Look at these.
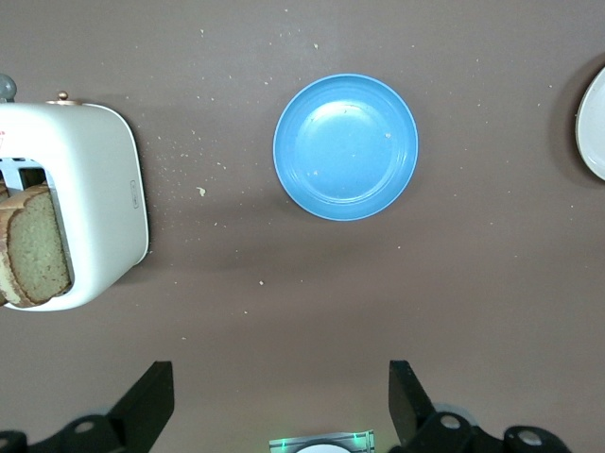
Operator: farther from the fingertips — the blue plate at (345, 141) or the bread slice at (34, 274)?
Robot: the blue plate
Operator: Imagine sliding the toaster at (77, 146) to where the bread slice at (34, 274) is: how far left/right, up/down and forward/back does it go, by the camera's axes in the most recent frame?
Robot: left: 0.028 m, down: 0.125 m and back: 0.019 m
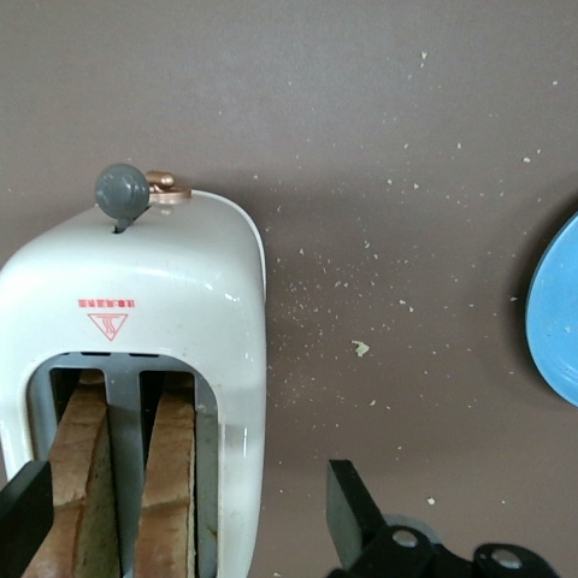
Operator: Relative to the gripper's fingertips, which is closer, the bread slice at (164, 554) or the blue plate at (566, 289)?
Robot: the bread slice
